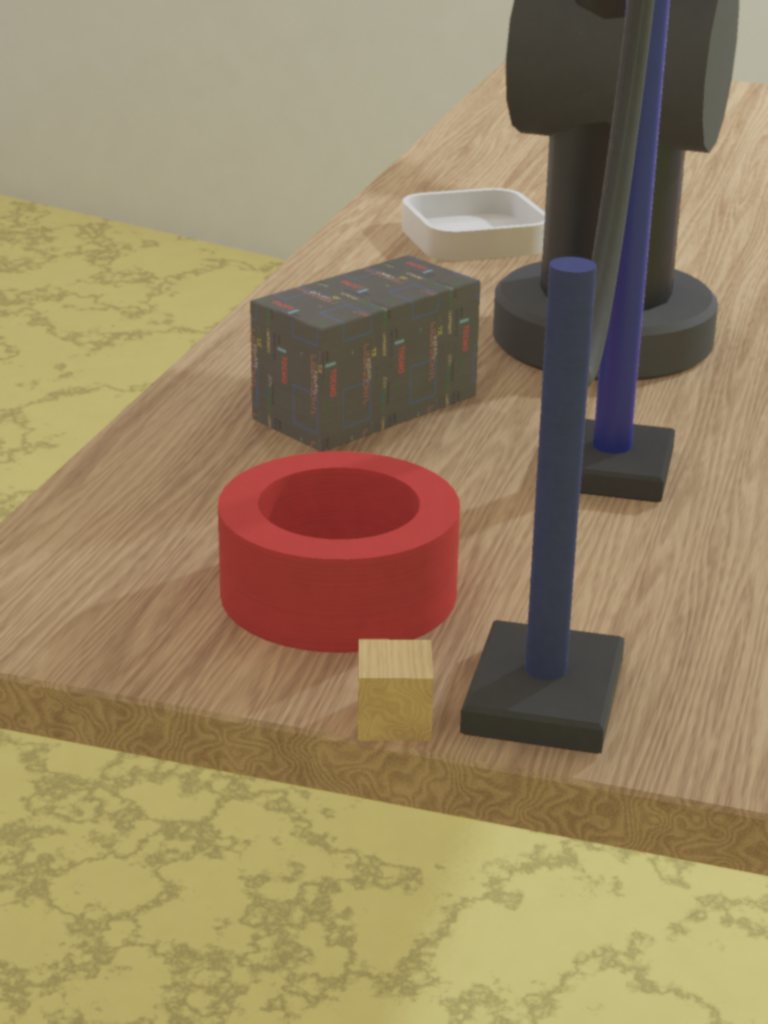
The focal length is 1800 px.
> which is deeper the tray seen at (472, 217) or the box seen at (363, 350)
tray
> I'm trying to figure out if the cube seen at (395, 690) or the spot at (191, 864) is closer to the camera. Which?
cube seen at (395, 690)
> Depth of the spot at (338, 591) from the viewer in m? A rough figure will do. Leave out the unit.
0.80
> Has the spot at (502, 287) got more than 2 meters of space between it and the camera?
No.
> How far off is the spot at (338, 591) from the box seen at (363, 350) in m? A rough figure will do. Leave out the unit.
0.24
